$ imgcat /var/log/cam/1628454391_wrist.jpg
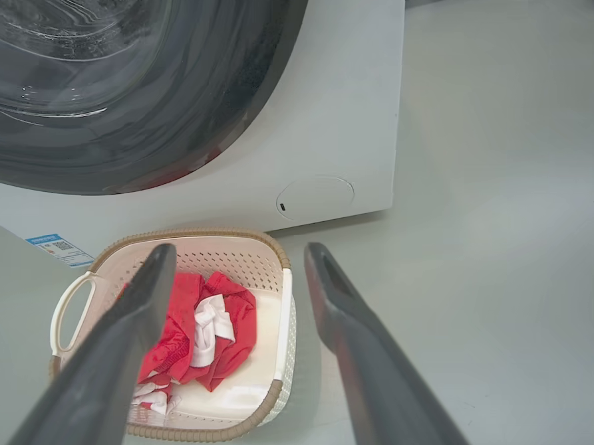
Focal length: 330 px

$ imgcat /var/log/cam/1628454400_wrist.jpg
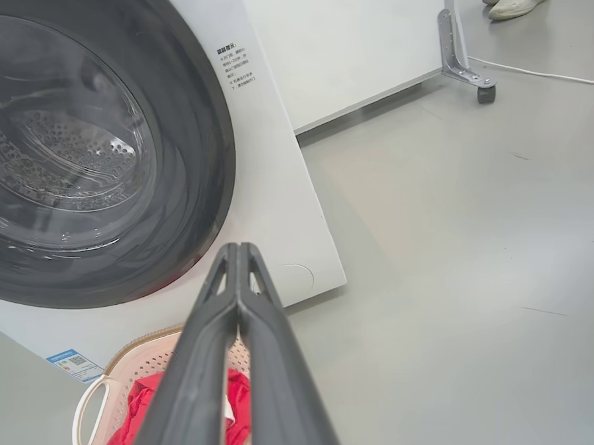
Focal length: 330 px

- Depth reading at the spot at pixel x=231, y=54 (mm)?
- 379 millimeters.
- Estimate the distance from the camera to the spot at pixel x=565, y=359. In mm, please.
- 467 millimeters.
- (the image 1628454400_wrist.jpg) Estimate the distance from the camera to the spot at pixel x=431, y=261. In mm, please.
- 666 millimeters.
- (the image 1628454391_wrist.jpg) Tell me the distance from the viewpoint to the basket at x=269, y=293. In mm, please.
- 490 millimeters.
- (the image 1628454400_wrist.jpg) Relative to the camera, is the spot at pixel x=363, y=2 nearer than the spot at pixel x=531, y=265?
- No.
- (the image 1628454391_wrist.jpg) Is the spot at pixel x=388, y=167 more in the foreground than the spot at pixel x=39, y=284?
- Yes.
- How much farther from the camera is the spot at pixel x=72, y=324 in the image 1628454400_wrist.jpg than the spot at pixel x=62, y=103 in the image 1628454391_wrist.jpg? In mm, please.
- 203 millimeters.
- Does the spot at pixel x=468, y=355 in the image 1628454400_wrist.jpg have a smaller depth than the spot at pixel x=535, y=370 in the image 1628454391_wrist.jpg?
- No.
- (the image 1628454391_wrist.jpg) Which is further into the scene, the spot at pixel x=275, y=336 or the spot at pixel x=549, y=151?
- The spot at pixel x=549, y=151.
